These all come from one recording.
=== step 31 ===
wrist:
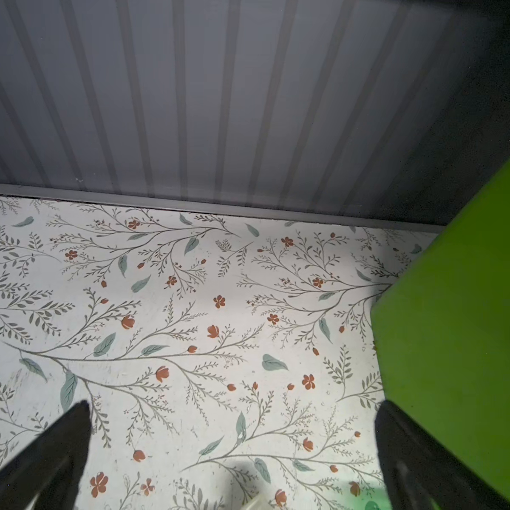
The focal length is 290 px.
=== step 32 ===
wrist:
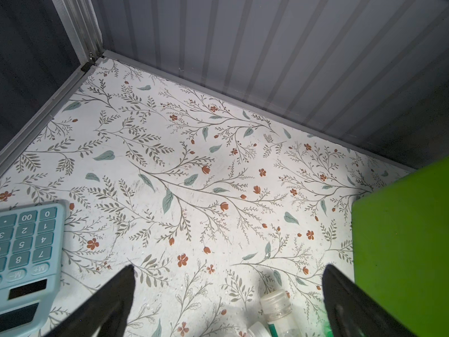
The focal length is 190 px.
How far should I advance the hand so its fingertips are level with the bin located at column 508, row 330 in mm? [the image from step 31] 95 millimetres
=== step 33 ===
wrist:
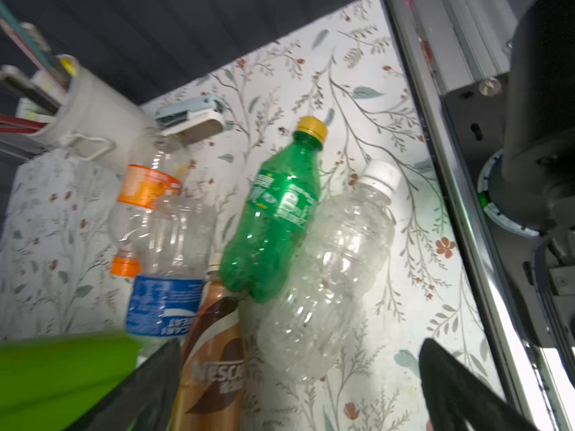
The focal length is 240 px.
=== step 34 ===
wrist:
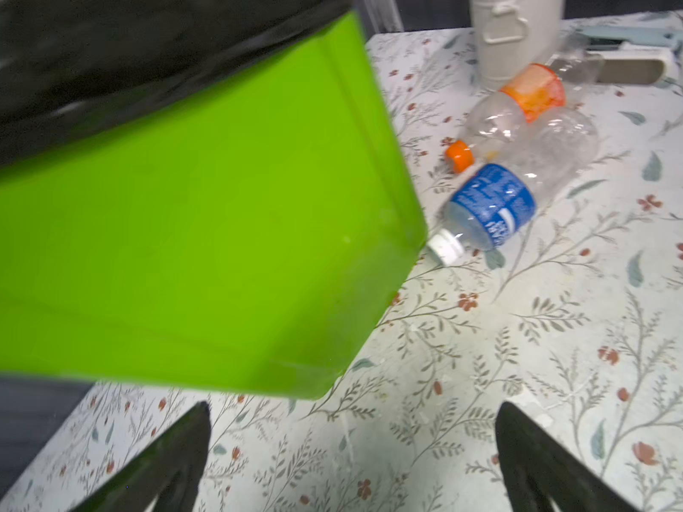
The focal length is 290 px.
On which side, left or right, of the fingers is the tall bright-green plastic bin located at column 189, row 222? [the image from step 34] Left
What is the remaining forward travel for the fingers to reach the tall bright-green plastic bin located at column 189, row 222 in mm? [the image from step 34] 70 millimetres
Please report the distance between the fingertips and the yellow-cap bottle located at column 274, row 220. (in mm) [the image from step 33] 113 millimetres
